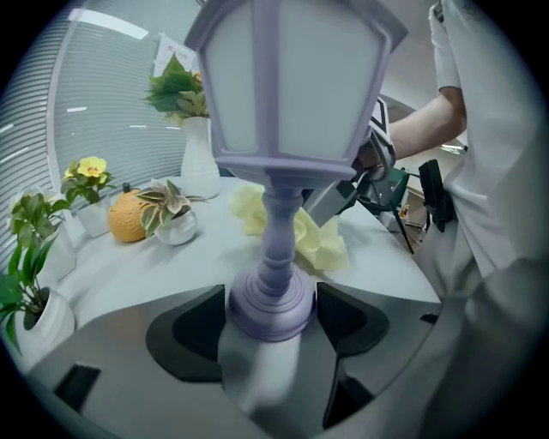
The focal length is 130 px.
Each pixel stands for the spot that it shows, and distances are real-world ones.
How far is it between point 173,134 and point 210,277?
1.037 meters

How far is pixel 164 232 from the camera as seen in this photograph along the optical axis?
5.02 inches

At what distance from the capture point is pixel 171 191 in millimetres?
135

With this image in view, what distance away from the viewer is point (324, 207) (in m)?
0.122

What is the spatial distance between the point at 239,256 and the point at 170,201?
10.3 cm

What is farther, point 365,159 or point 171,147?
point 171,147

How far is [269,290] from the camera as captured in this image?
0.092 m

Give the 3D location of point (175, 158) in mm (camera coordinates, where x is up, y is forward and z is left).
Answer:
(437, 716, 696)

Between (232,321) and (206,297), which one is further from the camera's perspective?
(232,321)

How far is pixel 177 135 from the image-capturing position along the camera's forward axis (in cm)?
67.1

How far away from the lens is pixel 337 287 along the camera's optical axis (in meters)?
0.072

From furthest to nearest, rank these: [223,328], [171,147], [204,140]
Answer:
[171,147], [204,140], [223,328]

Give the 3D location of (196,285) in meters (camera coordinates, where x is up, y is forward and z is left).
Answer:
(-0.064, 0.109, 0.078)

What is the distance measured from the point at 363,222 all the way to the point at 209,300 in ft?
1.015

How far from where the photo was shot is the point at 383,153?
9.7 cm

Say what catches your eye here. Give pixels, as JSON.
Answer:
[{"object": "pale lilac lantern-style lamp", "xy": [277, 129]}]

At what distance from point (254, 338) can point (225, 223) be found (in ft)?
0.582

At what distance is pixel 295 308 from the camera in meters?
0.080
